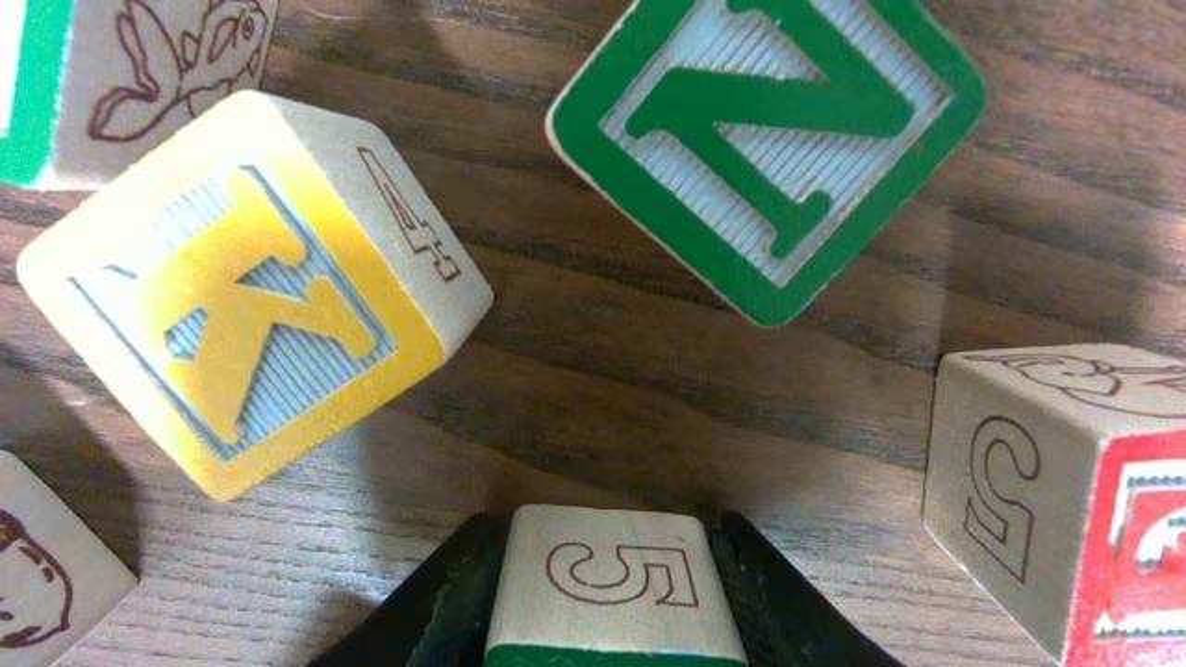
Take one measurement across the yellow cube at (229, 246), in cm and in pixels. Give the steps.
Physical span ≈ 3.0 cm
Opposite edges: (157, 148), (357, 419)
Span in the image = √((357 - 157)² + (419 - 148)²) = 337 px
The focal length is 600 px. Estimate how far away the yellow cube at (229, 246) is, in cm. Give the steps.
Distance from the camera = focal length · physical span / span in the image = 600 · 3.0 / 337 = 5.3 cm
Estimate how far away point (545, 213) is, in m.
0.084
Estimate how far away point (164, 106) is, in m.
0.063
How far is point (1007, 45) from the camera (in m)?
0.080
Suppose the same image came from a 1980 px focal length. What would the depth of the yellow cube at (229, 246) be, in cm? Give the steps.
Distance from the camera = focal length · physical span / span in the image = 1980 · 3.0 / 337 = 17.6 cm
